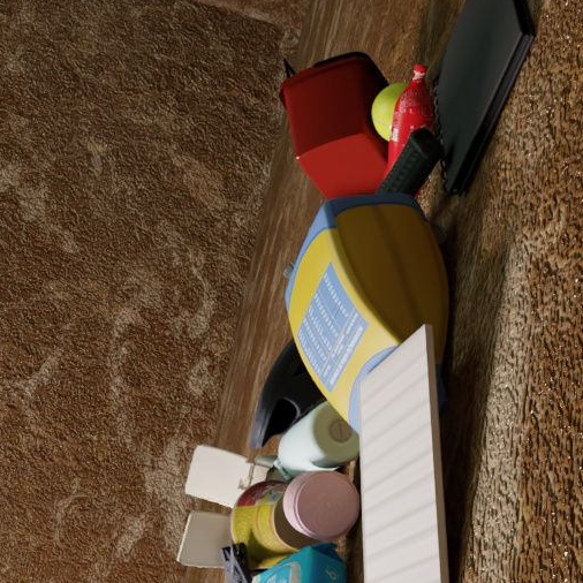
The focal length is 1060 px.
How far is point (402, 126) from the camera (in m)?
1.075
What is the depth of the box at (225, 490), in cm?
127.6
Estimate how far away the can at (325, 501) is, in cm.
105.0
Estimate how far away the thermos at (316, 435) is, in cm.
114.1
